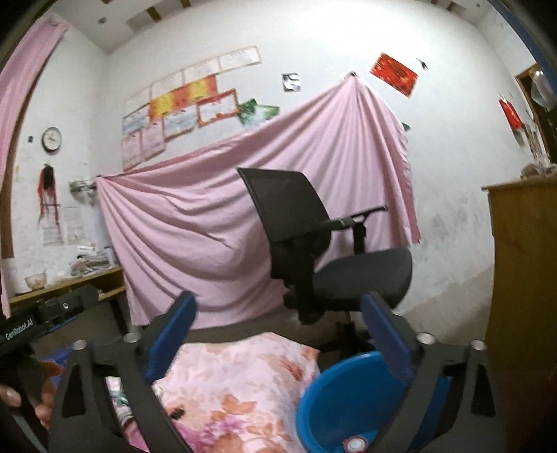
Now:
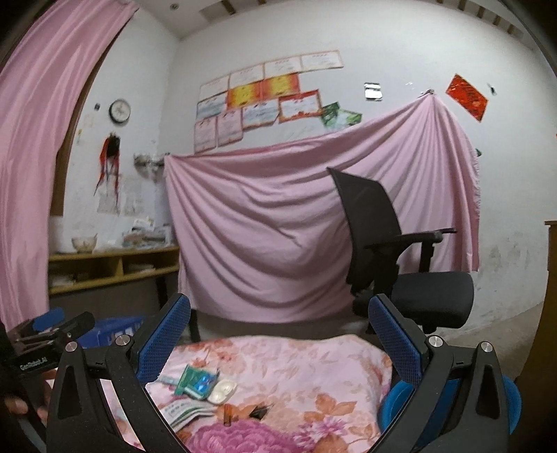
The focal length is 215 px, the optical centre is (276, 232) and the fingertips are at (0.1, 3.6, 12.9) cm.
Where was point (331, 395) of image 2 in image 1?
[235, 395]
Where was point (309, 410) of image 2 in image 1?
[215, 410]
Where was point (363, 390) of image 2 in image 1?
[267, 389]
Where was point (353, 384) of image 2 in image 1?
[256, 384]
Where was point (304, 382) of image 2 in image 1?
[216, 383]
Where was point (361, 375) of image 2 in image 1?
[265, 374]
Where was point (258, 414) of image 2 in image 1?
[176, 415]
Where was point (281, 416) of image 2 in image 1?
[193, 416]
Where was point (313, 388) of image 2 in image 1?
[222, 389]
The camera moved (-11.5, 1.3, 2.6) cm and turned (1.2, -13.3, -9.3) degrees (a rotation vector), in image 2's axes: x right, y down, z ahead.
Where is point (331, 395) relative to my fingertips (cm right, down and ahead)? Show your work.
Match in image 1: (235, 395)
Lens distortion: too large to triangulate
Depth by eye ≈ 22.3 cm
Right of the camera ≈ 7.5 cm
Down from the camera ≈ 22.1 cm
Offset = (right, down, depth) - fingertips = (7.5, 22.1, 22.3) - (0.1, 3.6, 12.9) = (7.4, 18.5, 9.4) cm
Between the fingers? no
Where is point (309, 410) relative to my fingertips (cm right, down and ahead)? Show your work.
Match in image 1: (215, 410)
Lens distortion: too large to triangulate
Depth by eye ≈ 20.1 cm
Right of the camera ≈ 4.2 cm
Down from the camera ≈ 22.7 cm
Offset = (right, down, depth) - fingertips = (4.2, 22.7, 20.1) - (0.1, 3.6, 12.9) = (4.1, 19.1, 7.2) cm
Between the fingers? no
